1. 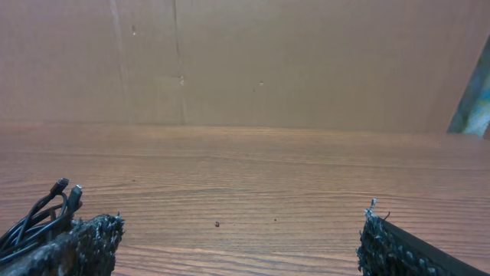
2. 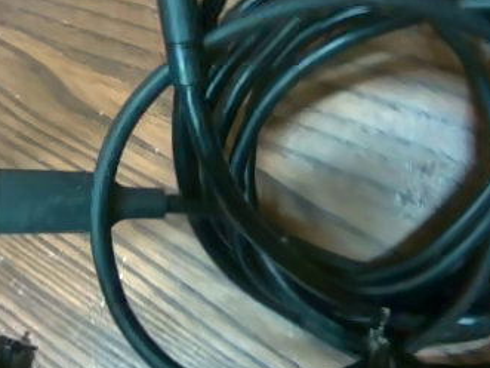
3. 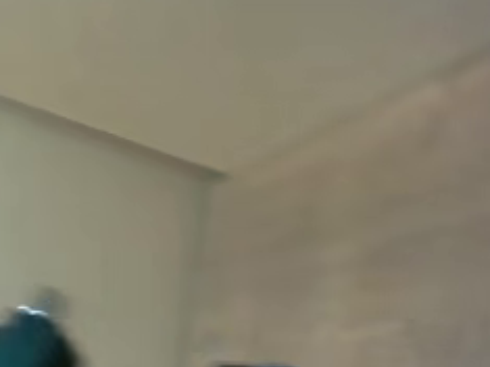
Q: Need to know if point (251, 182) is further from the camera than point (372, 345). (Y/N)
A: Y
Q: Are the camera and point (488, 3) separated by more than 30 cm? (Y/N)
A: Y
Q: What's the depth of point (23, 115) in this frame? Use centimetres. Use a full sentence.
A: The distance between the lens and point (23, 115) is 103.0 cm.
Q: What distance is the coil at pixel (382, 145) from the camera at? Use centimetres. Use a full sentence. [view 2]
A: As far as I can tell, the coil at pixel (382, 145) is 13.9 cm from the camera.
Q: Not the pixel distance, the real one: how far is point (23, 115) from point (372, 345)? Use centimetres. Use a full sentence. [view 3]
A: Point (23, 115) and point (372, 345) are 63.0 cm apart.
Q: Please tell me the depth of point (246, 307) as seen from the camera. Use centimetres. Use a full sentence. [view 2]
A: Along the camera's viewing axis, point (246, 307) is 14.2 cm out.
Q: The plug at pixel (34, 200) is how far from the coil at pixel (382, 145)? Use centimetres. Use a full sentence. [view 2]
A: Between the coil at pixel (382, 145) and the plug at pixel (34, 200), the distance is 9.5 cm.
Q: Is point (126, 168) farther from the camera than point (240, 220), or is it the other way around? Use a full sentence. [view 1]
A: Looking at point (126, 168) and point (240, 220), the one further back is point (126, 168).
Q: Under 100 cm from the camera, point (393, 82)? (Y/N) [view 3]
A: Y
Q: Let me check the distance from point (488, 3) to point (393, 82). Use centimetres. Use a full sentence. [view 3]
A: The distance from point (488, 3) to point (393, 82) is 15.0 cm.
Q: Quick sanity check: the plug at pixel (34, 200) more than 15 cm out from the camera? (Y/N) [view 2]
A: N
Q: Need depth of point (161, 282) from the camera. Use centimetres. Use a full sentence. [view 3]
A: Point (161, 282) appears at a camera distance of 109.1 cm.
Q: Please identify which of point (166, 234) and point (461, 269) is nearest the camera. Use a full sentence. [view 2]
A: From the camera's viewpoint, the closer of point (166, 234) and point (461, 269) is point (461, 269).
